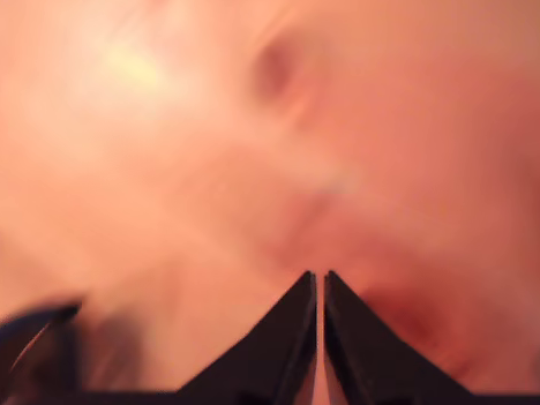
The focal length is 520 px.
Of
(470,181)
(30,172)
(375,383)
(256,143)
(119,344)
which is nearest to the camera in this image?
(375,383)

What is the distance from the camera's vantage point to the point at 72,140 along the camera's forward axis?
0.254 meters

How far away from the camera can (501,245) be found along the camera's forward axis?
0.590 ft

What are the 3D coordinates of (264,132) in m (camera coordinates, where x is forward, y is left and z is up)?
(0.216, 0.002, 0.029)

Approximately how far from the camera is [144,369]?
0.764 feet

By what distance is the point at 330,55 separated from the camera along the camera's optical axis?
206mm

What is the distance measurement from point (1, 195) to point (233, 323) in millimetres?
137

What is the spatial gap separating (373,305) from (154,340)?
0.097m

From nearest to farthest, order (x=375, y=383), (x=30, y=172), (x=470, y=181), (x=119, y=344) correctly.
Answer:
(x=375, y=383), (x=470, y=181), (x=119, y=344), (x=30, y=172)

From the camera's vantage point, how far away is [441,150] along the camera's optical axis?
0.618ft

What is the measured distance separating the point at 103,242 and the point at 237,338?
77 millimetres

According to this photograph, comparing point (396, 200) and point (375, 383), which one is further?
point (396, 200)

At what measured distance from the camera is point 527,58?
0.582 feet

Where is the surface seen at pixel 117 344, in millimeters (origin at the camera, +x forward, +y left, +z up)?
(239, 66, -62)

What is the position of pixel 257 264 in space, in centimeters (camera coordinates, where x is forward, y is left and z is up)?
(21.5, 0.5, -2.5)

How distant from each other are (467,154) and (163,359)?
151 mm

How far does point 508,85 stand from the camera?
0.180 metres

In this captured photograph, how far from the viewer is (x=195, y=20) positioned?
0.757ft

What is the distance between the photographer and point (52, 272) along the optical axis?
10.00 inches

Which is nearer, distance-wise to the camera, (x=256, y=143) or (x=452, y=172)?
(x=452, y=172)

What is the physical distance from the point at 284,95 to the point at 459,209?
0.083 metres

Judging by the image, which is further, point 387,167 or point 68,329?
point 68,329

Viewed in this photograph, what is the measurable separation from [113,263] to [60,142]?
65 millimetres
